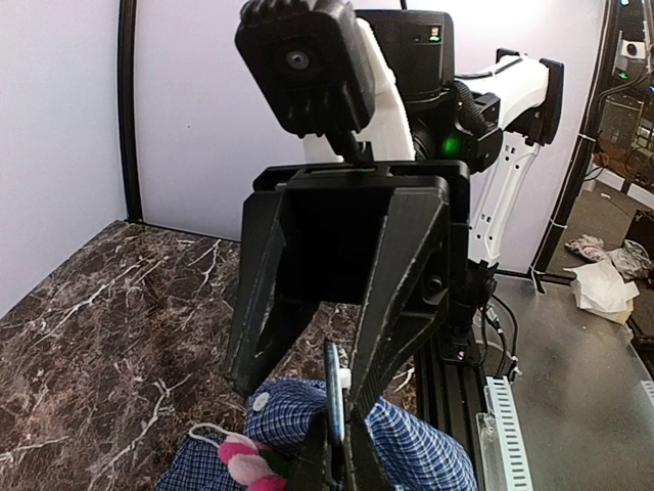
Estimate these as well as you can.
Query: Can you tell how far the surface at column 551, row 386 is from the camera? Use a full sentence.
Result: The camera is separated from the surface at column 551, row 386 by 45.8 centimeters.
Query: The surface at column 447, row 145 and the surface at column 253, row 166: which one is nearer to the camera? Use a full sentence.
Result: From the camera's viewpoint, the closer of the surface at column 447, row 145 and the surface at column 253, row 166 is the surface at column 447, row 145.
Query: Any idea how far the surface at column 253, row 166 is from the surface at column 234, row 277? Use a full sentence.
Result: In the real scene, the surface at column 253, row 166 and the surface at column 234, row 277 are separated by 24.9 centimeters, point to point.
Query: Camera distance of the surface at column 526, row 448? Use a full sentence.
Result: The surface at column 526, row 448 is at a depth of 36.4 centimeters.
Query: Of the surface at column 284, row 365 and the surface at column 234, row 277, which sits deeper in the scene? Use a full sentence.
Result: Between the surface at column 284, row 365 and the surface at column 234, row 277, the greater distance from the camera belongs to the surface at column 234, row 277.
